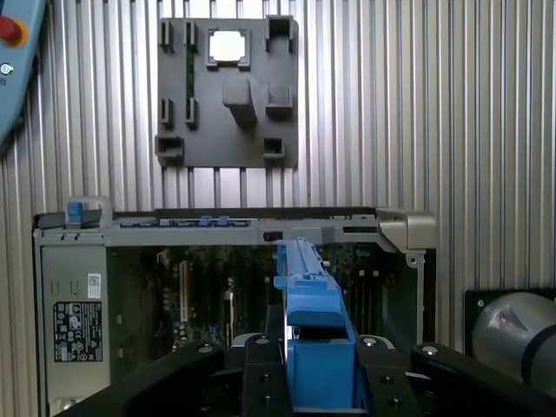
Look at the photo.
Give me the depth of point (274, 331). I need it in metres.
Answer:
0.127
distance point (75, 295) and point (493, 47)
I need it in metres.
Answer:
0.655
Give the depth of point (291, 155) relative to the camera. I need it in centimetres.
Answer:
50.8
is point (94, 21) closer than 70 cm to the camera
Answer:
Yes.
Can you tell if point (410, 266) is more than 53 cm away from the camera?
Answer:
No.
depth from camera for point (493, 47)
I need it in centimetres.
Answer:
51.5
